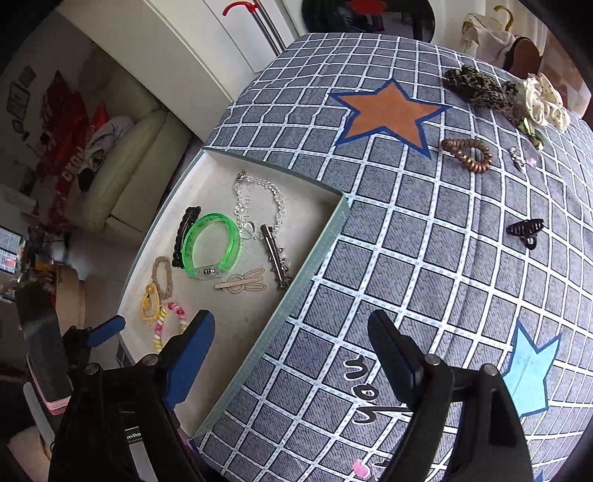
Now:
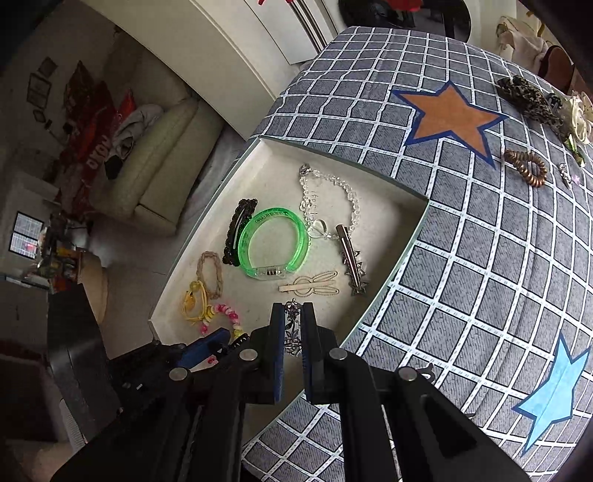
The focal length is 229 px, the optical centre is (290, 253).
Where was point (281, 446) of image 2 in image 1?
[231, 438]
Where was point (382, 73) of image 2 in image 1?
[325, 77]
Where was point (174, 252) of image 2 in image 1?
hidden
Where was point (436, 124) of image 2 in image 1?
[370, 121]
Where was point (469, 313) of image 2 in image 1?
[399, 304]
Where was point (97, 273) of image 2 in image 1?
[74, 285]
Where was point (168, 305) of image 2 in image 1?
[130, 308]
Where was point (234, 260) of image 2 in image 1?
[181, 263]
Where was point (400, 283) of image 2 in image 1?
[324, 276]
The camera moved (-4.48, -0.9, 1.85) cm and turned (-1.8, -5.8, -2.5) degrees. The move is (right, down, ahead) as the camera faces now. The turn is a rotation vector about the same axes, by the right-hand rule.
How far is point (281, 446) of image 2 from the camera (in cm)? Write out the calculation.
In image 1: (231, 438)
Lens distortion: too large to triangulate
Depth by eye ≈ 17.6 cm
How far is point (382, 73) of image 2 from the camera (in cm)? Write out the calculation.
In image 1: (325, 77)
Lens distortion: too large to triangulate
Depth by eye ≈ 23.9 cm
